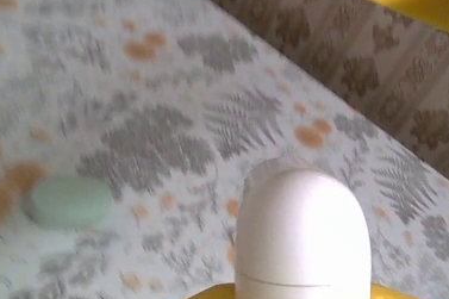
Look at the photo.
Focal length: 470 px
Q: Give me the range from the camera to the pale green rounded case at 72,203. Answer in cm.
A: Its depth is about 35.9 cm.
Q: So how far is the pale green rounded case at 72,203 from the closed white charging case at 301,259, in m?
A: Looks like 0.343 m.
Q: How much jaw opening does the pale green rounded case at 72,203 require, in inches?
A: roughly 1.7 in
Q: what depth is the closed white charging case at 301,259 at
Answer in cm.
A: Approximately 6.3 cm.
